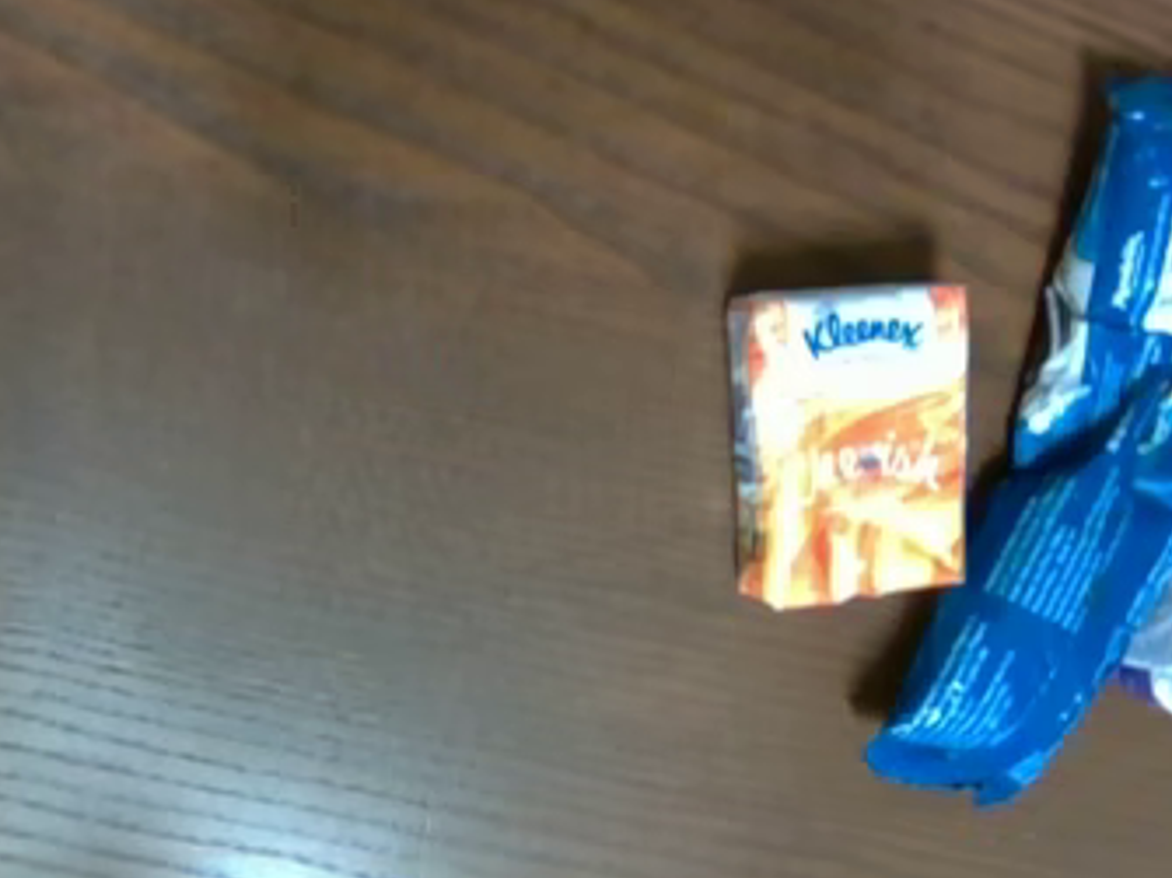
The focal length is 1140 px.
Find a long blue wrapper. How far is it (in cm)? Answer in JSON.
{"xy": [1170, 271], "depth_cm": 26.8}
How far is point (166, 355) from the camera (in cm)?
26.1
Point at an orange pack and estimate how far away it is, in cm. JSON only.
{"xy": [848, 355], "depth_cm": 25.9}
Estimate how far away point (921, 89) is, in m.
0.281
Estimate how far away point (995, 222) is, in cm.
29.2
